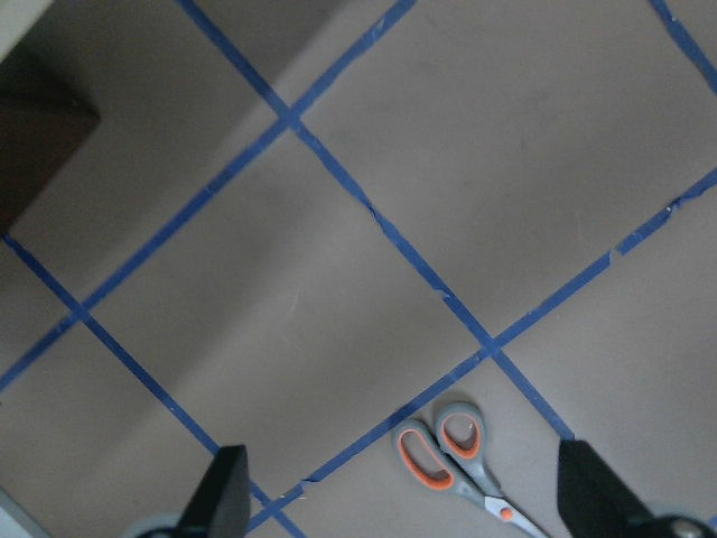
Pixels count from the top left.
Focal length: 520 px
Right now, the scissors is 303 mm from the gripper tips.
